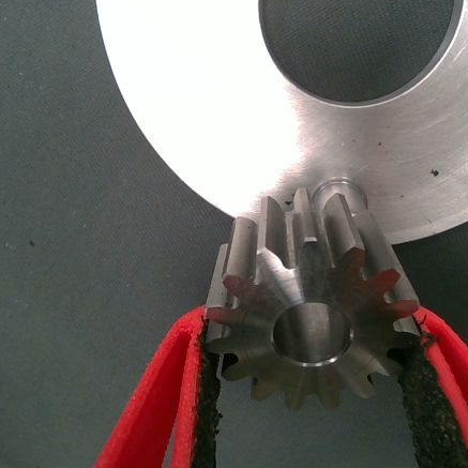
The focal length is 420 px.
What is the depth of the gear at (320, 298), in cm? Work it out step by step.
Actual size ≈ 4.0 cm
Edges: (208, 298), (417, 298)
Size in pixels = 417 - 208 = 209 px
Depth = focal length · actual size / size in pixels = 420 · 4.0 / 209 = 8.0 cm
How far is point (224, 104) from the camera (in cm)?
12.1
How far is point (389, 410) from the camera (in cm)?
16.3
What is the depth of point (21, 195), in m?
0.144
